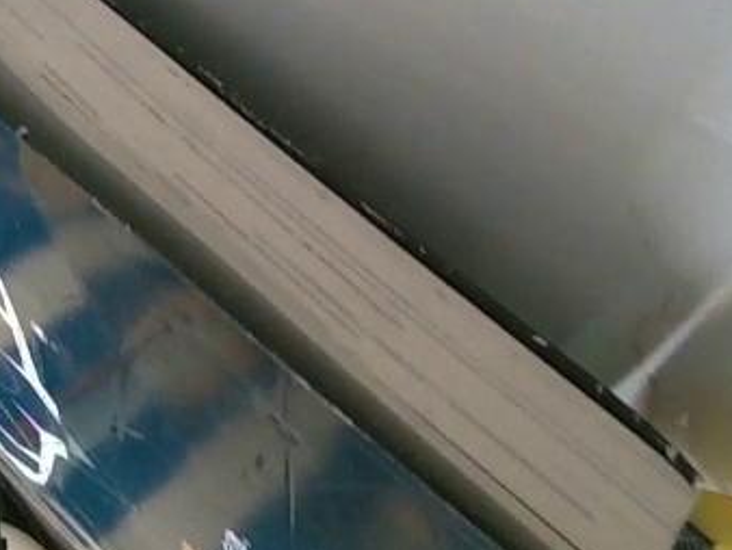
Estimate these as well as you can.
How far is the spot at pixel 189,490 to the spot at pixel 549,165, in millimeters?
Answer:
69 mm.
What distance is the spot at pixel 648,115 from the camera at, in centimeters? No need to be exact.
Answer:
8 cm.
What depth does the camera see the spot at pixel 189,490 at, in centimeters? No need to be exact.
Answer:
12 cm.
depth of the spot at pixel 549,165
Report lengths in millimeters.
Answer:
86 mm.
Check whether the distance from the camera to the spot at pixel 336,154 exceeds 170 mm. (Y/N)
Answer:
N.
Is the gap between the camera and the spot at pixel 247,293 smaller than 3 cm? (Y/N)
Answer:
N.
